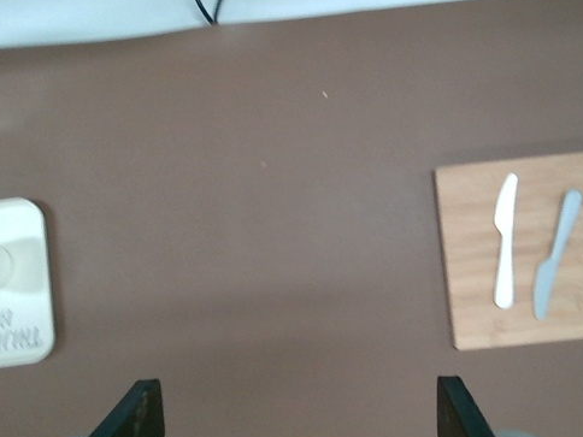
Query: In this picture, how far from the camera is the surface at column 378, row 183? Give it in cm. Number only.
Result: 62.0
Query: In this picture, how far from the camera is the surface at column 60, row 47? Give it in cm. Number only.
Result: 68.3
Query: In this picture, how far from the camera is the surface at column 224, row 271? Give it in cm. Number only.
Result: 63.6
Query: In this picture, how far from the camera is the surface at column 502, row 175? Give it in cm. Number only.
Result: 58.9
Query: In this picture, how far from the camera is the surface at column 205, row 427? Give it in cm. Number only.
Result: 62.6
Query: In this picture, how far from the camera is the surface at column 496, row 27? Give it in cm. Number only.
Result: 61.5
